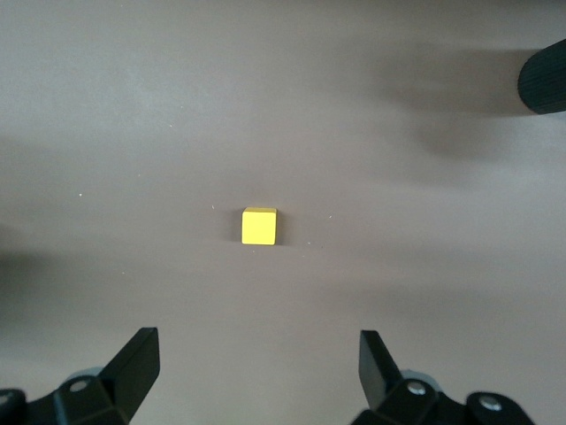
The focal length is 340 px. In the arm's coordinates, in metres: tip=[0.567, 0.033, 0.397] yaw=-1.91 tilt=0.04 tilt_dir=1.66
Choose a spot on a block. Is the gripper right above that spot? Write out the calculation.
Block: at (258, 220)
Where the gripper would land: (284, 218)
Error right in the picture ~ -0.036 m
Error up in the picture ~ 0.004 m
Picture right, in the arm's axes = (cos(yaw), sin(yaw)) = (cos(-1.91), sin(-1.91)) = (-0.333, -0.943)
Picture up, in the arm's axes = (-sin(yaw), cos(yaw)) = (0.943, -0.333)
Move = error right * picture right + error up * picture up = -0.036 * (-0.333, -0.943) + 0.004 * (0.943, -0.333) = (0.016, 0.033) m
Goal = tip + move = (0.567, 0.033) + (0.016, 0.033) = (0.583, 0.066) m
Distance to move = sqrt(0.016**2 + 0.033**2) = 0.037 m
Lined up (within 0.02 m)? 0.037 >= 0.02, so no
